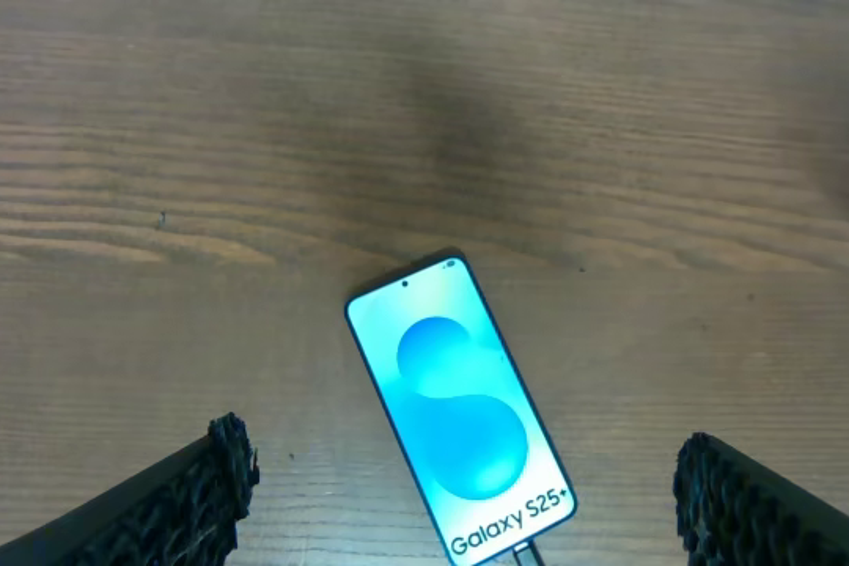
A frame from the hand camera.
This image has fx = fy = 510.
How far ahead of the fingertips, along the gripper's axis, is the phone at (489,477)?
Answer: 12.8 cm in the pointing direction.
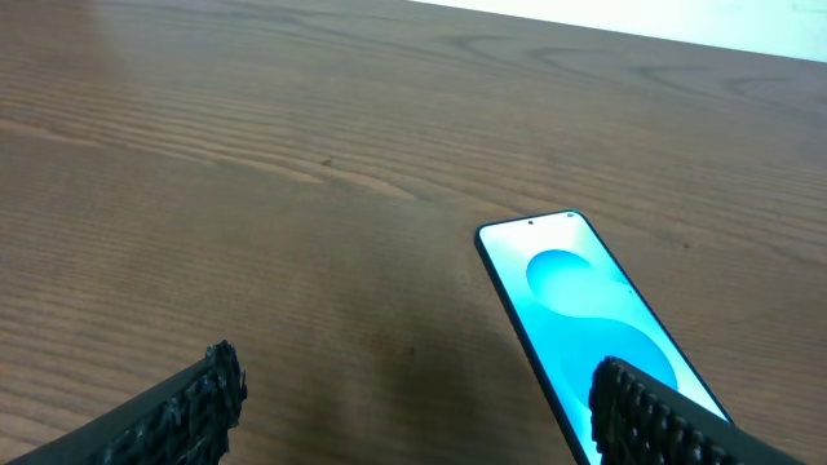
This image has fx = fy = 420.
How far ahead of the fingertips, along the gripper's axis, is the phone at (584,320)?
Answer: 10.5 cm in the pointing direction.
